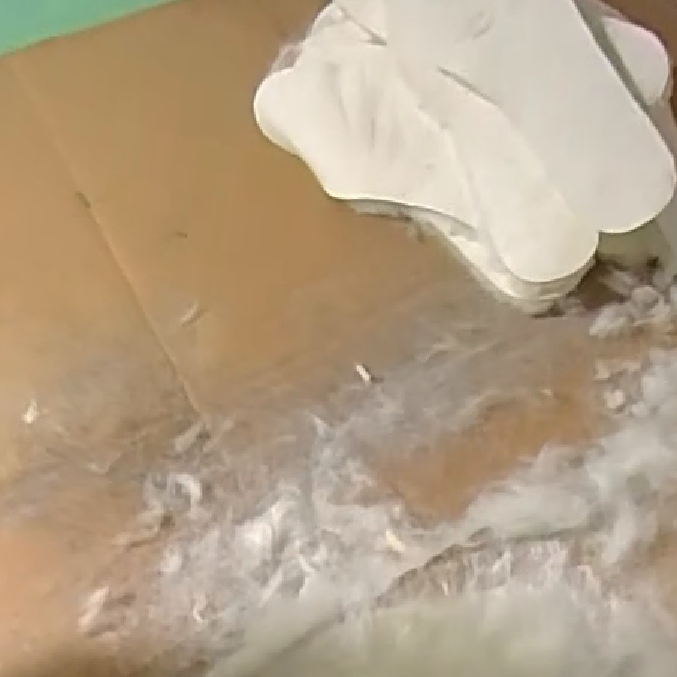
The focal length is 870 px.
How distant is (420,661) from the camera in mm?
393

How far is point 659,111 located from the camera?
1.759 feet

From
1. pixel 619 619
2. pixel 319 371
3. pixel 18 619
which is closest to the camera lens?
pixel 619 619

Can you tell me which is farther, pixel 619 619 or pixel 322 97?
pixel 322 97

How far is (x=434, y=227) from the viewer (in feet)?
1.961

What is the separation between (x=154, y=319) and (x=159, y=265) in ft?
0.166

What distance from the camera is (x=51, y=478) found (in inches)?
20.46

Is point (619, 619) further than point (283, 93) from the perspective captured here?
No

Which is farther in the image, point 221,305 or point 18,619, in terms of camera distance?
point 221,305

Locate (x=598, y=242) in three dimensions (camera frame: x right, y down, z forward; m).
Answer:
(0.162, -0.059, 0.537)

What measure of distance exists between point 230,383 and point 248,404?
0.020 metres

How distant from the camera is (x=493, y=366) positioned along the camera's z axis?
539mm

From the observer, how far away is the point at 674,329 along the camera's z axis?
1.768 feet

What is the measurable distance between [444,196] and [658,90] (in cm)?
14.6

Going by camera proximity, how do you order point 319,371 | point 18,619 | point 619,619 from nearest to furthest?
point 619,619 < point 18,619 < point 319,371

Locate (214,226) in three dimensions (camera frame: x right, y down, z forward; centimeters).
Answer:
(-8.9, -8.0, 64.1)

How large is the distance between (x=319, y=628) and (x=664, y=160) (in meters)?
0.332

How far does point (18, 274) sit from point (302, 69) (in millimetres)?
250

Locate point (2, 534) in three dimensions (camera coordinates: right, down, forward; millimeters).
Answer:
(-187, 110, 495)

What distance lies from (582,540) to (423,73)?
346 mm

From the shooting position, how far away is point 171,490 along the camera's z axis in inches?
19.86

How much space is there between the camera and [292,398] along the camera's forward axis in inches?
21.12

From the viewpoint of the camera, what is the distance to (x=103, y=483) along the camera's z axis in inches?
20.07
